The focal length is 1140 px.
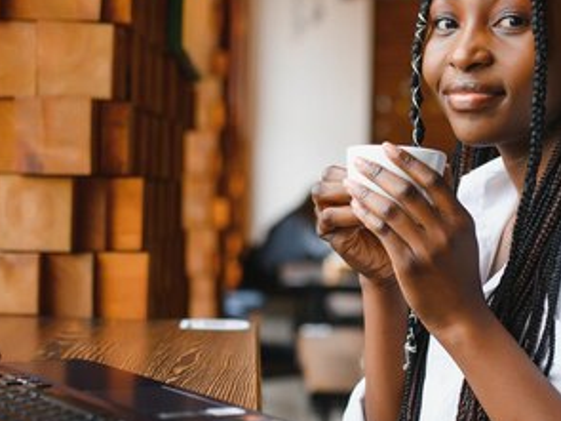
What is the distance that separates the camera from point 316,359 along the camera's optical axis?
4.24 metres

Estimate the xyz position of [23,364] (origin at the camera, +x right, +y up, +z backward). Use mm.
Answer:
(-302, -182, -1350)

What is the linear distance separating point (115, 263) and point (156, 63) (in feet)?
1.84

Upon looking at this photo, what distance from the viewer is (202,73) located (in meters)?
3.50

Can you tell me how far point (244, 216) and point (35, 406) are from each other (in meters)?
9.27

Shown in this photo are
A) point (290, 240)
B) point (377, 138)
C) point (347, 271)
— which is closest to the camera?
point (347, 271)

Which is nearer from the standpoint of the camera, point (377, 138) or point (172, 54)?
point (172, 54)

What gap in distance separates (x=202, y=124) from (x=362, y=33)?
22.0 feet

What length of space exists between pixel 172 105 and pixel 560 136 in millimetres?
1673

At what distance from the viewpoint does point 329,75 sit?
11.2 metres

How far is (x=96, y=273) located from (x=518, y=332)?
1.13 meters

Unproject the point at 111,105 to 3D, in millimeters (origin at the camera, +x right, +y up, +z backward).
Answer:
(-317, 196, -2159)

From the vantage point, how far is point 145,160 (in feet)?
7.78

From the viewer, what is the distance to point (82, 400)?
1.08 m

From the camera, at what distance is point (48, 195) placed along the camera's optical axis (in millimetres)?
2122

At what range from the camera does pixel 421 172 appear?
106 cm

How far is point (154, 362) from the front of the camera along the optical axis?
4.93 feet

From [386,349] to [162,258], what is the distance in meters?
1.22

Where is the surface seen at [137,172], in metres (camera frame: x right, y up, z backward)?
(-0.28, 0.07, -2.28)

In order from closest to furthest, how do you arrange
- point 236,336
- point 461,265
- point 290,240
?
point 461,265 → point 236,336 → point 290,240

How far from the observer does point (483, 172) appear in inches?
61.0

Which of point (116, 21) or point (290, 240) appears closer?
point (116, 21)

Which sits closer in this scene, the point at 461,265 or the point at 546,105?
the point at 461,265
